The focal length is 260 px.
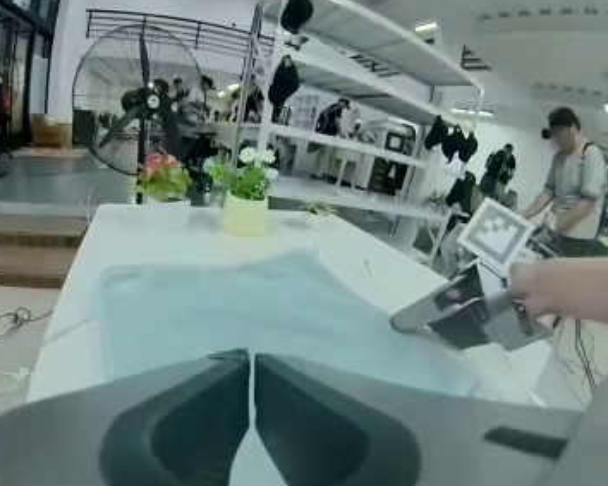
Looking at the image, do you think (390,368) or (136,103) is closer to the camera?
(390,368)

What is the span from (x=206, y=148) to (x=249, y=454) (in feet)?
9.561

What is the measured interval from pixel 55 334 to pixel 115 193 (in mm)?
2318

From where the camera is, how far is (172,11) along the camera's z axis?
4479 millimetres

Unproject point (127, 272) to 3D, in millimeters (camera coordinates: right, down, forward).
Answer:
(-241, 43, 305)

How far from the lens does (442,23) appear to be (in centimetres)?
214.4

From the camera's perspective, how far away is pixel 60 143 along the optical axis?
3356 mm

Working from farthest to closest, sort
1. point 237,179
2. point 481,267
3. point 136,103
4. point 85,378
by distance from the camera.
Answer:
point 136,103 > point 237,179 > point 481,267 > point 85,378

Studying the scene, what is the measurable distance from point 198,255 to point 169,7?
7.672m

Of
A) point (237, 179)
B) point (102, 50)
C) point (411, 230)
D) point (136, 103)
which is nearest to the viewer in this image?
point (237, 179)

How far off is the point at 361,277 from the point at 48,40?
7.116 meters

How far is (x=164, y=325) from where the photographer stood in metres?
0.247

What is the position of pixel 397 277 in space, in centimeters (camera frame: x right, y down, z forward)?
(19.1, 7.0, 52.7)

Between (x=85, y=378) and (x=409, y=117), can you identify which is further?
(x=409, y=117)

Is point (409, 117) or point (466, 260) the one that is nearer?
point (466, 260)

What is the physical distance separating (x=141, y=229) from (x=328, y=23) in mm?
1941

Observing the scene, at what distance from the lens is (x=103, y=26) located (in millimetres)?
3908

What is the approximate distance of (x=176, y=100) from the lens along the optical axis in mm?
1182

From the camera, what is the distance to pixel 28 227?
113.6 centimetres

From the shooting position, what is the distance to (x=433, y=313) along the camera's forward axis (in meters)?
0.298

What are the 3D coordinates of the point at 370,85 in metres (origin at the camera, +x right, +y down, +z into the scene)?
(0.455, -0.996, 1.514)

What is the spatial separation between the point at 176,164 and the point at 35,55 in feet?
20.350

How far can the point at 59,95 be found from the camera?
346.3cm
